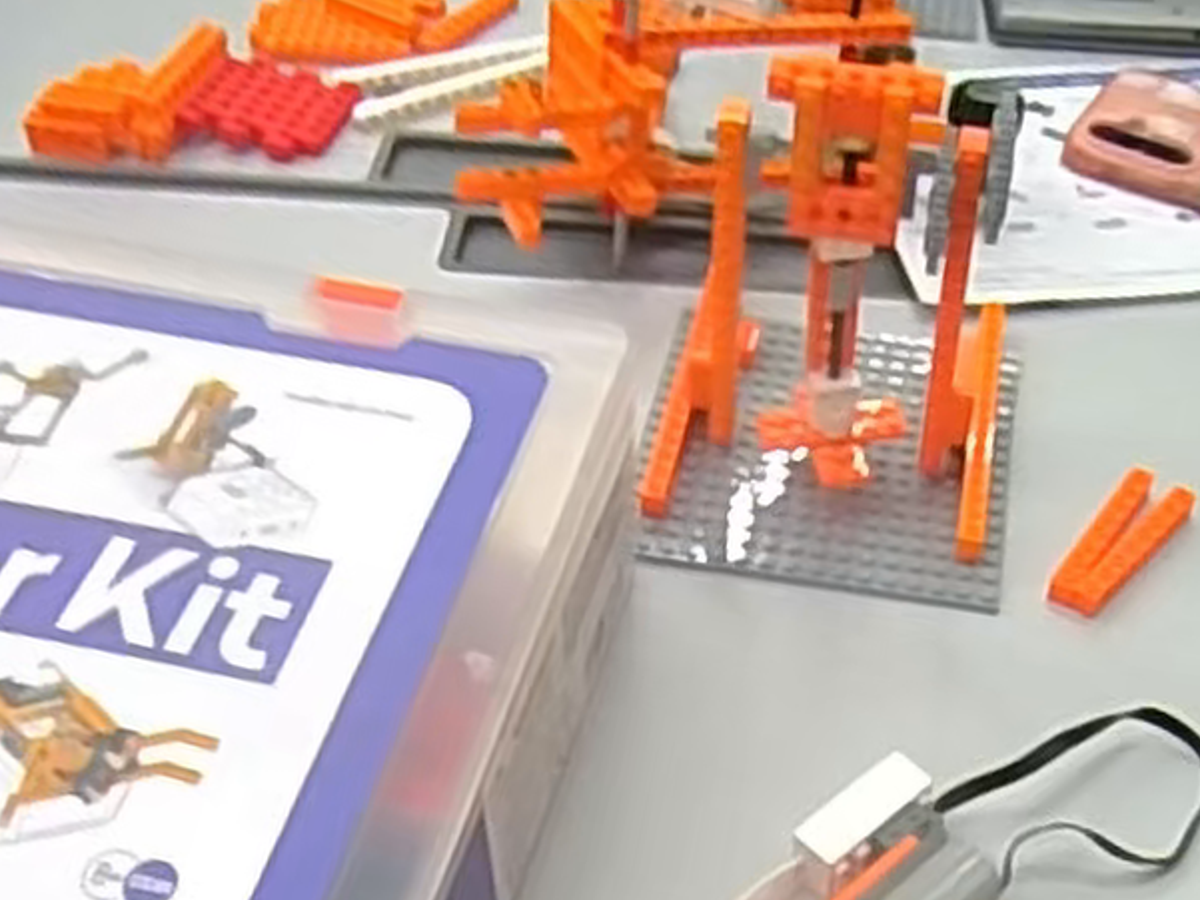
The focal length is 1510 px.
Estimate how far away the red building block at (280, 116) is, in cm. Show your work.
Endpoints: (193, 91), (344, 129)
Physical size ~ 6.6 cm
Apparent size = sqrt((344 - 193)**2 + (129 - 91)**2) = 156 px
Depth = focal length * physical size / apparent size = 1510 * 6.6 / 156 = 63.9 cm
